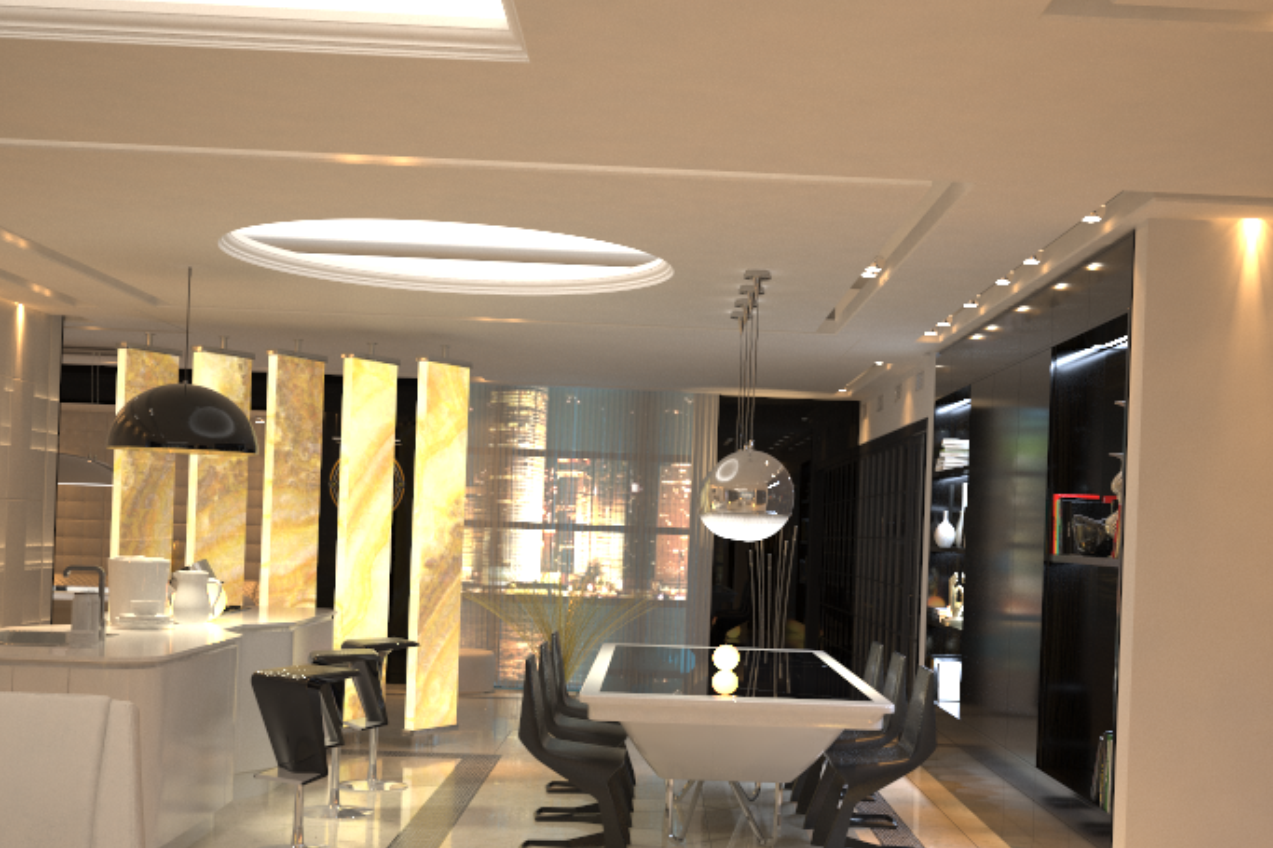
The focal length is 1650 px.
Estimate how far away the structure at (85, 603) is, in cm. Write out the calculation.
Edges: (82, 564), (86, 643)
Actual size: about 32.7 cm
Apparent size = sqrt((86 - 82)^2 + (643 - 564)^2) = 79 px
Distance = focal length * actual size / apparent size = 1650 * 32.7 / 79 = 683.0 cm
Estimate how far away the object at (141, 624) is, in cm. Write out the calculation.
Edges: (115, 625), (174, 625)
Actual size: about 27.1 cm
Apparent size = 174 - 115 = 59 px
Distance = focal length * actual size / apparent size = 1650 * 27.1 / 59 = 757.9 cm
